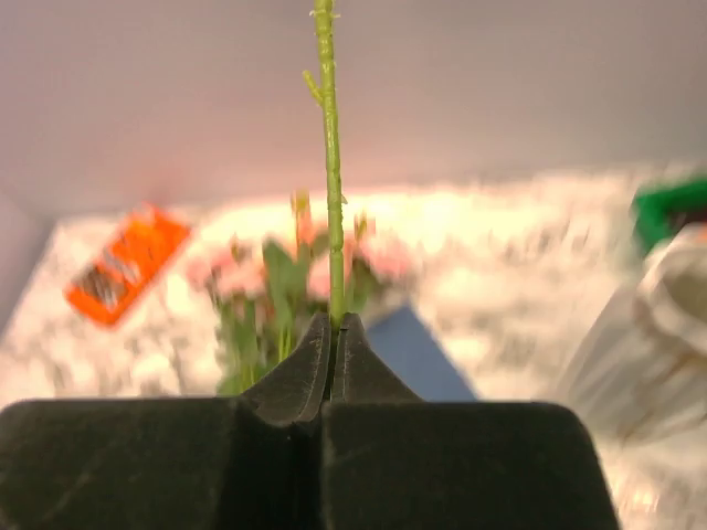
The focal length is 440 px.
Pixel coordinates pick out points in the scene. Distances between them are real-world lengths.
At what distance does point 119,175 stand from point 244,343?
0.34 metres

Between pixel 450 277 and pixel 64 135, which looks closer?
pixel 450 277

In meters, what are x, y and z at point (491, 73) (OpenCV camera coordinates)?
(0.140, -0.203, 0.450)

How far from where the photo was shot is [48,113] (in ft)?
1.74

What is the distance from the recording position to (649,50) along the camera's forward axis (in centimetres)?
41.8

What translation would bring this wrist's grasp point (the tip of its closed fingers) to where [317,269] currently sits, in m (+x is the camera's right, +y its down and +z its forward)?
(-0.038, -0.017, 0.347)

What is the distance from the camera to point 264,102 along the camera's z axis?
1.635 ft

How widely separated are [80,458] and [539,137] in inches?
22.40

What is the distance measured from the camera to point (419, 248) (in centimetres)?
55.2

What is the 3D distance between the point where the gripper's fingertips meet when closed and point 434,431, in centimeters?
11.7

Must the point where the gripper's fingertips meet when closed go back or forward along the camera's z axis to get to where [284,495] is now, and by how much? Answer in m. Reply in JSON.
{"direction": "back", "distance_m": 0.092}

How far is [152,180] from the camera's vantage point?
631 millimetres

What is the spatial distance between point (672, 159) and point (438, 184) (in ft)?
0.95

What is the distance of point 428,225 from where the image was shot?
22.35 inches

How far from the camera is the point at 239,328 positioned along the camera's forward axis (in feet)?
1.64

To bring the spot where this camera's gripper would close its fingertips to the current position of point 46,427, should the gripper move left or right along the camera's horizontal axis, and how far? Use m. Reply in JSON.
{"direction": "left", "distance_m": 0.018}

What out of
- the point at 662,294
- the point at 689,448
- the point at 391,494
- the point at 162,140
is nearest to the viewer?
the point at 391,494

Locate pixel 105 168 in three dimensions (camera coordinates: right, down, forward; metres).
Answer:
(-0.358, -0.141, 0.613)

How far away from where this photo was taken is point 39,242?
2.420 ft

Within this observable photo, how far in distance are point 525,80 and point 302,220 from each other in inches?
11.70

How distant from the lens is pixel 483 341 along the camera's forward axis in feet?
1.55

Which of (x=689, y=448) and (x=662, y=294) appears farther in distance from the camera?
(x=689, y=448)

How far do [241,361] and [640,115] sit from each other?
526mm

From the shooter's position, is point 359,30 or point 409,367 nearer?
point 359,30

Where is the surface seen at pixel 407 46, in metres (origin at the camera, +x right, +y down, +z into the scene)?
(0.050, -0.220, 0.430)

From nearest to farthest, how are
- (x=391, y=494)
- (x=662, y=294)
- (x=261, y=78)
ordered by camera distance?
1. (x=391, y=494)
2. (x=662, y=294)
3. (x=261, y=78)

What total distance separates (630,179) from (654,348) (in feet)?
1.25
